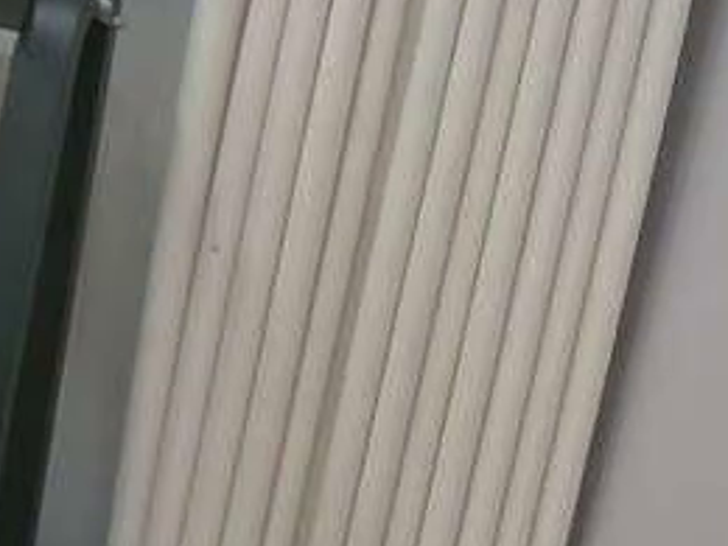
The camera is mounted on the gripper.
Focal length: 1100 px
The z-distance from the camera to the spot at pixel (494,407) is 0.885 m.
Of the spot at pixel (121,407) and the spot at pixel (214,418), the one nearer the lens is the spot at pixel (214,418).
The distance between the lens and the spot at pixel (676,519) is 0.785 m.
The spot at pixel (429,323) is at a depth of 0.877 m.
